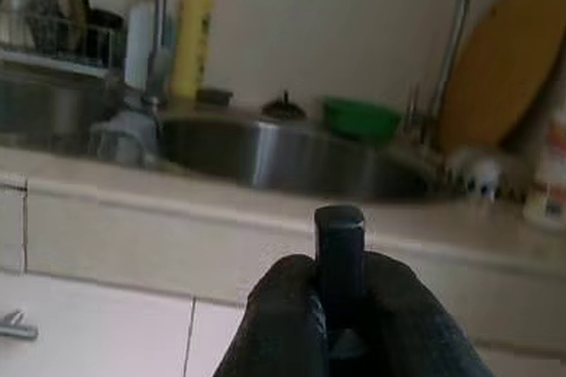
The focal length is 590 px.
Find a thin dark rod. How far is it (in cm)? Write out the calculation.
Position in the image: (339, 244)
Endpoints: (339, 205), (339, 324)
Apparent size = 324 - 205 = 119 px
Physical size ≈ 1.7 cm
Depth = focal length * physical size / apparent size = 590 * 1.7 / 119 = 8.4 cm
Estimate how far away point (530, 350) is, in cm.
50.6
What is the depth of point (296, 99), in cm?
98.0
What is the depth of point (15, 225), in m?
0.470
